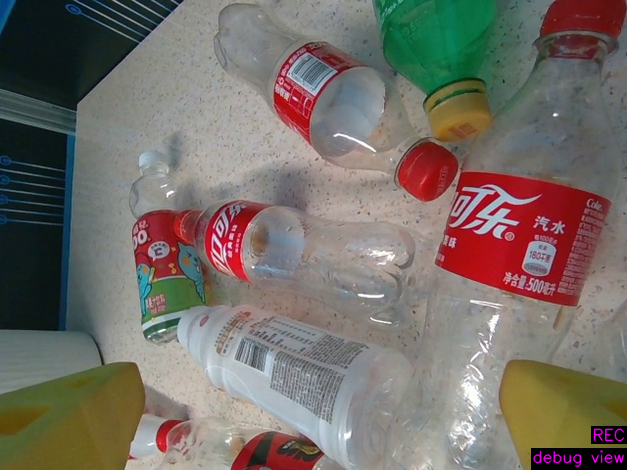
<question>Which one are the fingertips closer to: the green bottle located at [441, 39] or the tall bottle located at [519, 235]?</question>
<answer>the tall bottle</answer>
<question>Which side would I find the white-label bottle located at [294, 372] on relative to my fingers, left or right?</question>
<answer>left</answer>
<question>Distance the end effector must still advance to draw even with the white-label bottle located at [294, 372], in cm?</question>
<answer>approx. 9.4 centimetres</answer>
